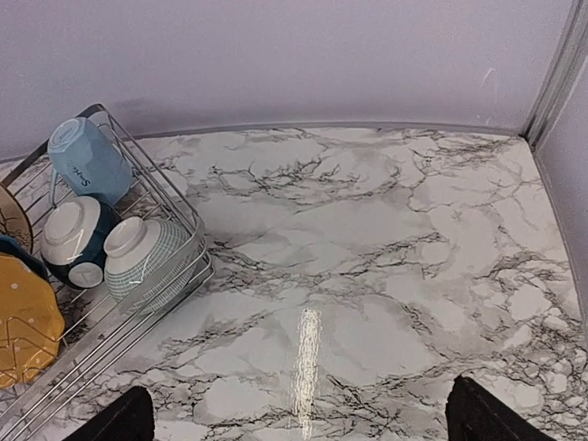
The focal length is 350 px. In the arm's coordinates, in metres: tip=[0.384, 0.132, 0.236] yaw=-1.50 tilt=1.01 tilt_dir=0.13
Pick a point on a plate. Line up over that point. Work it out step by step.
Plate: pixel (24, 324)
Going straight down, the gripper lands at: (321, 420)
Offset right in the picture ≈ -0.314 m
Offset up in the picture ≈ 0.065 m
Picture right, in the arm's axes = (cos(yaw), sin(yaw)) = (cos(-1.50), sin(-1.50)) = (0.071, -0.997)
Picture up, in the arm's axes = (-sin(yaw), cos(yaw)) = (0.997, 0.071)
Move = offset right × picture right + offset up × picture up = -0.314 × (0.071, -0.997) + 0.065 × (0.997, 0.071) = (0.043, 0.318) m
Target = tip + move = (0.384, 0.132) + (0.043, 0.318) = (0.427, 0.450) m
Length of the move = √(0.043² + 0.318²) = 0.321 m
Lined up already (within 0.02 m)? 0.321 ≥ 0.02, so no
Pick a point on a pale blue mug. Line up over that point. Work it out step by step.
Pale blue mug: pixel (84, 156)
Going straight down, the gripper lands at: (321, 420)
Offset right in the picture ≈ -0.254 m
Offset up in the picture ≈ 0.253 m
Picture right, in the arm's axes = (cos(yaw), sin(yaw)) = (cos(-1.50), sin(-1.50)) = (0.071, -0.997)
Picture up, in the arm's axes = (-sin(yaw), cos(yaw)) = (0.997, 0.071)
Move = offset right × picture right + offset up × picture up = -0.254 × (0.071, -0.997) + 0.253 × (0.997, 0.071) = (0.234, 0.271) m
Target = tip + move = (0.384, 0.132) + (0.234, 0.271) = (0.618, 0.403) m
Length of the move = √(0.234² + 0.271²) = 0.358 m
Lined up already (within 0.02 m)? 0.358 ≥ 0.02, so no
